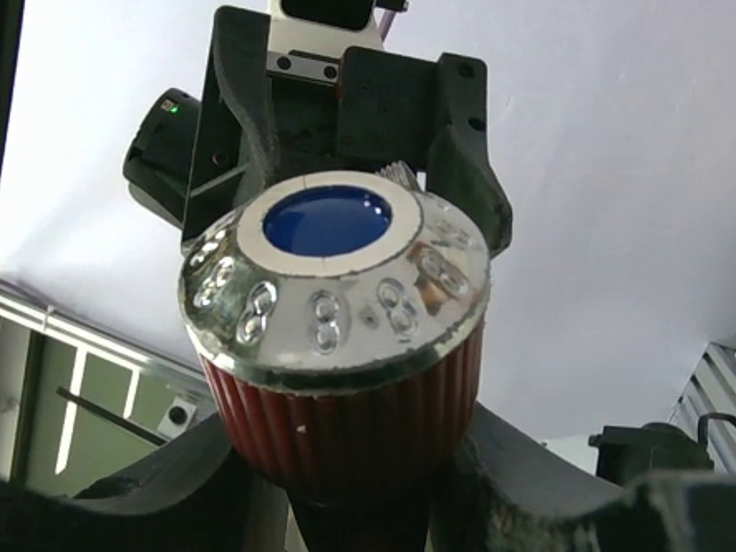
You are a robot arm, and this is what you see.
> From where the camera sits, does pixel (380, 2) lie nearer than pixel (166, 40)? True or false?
True
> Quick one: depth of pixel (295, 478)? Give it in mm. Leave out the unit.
80
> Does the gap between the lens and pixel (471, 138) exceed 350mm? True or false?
False
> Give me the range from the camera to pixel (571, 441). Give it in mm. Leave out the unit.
500
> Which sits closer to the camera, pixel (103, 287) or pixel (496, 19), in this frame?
pixel (496, 19)
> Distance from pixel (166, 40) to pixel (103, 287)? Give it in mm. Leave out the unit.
340
